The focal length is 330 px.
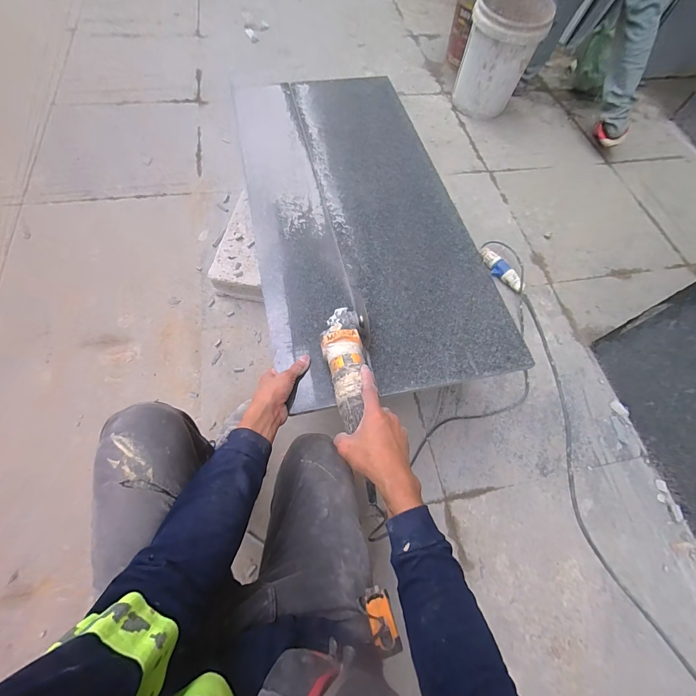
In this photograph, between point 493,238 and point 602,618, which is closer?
point 602,618

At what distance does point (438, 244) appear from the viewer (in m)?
0.771

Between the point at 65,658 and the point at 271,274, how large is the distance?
1.988 ft

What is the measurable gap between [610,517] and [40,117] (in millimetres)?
2553

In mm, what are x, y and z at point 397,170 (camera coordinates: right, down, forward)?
(130, -472, 875)

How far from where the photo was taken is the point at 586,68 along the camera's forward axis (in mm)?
1718

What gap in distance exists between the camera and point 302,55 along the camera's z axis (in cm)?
185.0

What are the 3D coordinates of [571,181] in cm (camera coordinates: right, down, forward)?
(101.8, -76.0, 150.2)

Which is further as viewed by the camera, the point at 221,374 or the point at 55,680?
the point at 221,374

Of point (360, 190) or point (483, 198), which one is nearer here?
point (360, 190)

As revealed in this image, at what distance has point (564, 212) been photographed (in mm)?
1395

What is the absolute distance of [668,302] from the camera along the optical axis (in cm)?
85.7

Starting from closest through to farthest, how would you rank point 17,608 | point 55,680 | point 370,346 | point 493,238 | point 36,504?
point 55,680
point 370,346
point 17,608
point 36,504
point 493,238

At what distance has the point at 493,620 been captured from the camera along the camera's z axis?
29.66 inches

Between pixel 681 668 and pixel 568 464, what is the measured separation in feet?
1.507

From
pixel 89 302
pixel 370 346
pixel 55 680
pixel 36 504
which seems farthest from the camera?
pixel 89 302

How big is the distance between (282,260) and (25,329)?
89.7 cm

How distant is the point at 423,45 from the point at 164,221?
6.435ft

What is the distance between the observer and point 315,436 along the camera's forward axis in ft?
2.223

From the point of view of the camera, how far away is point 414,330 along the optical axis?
2.190ft

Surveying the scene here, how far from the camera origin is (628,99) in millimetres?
1453

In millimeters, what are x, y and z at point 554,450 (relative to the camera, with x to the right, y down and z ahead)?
(590, 293, 943)

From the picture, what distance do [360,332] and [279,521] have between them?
14.26 inches
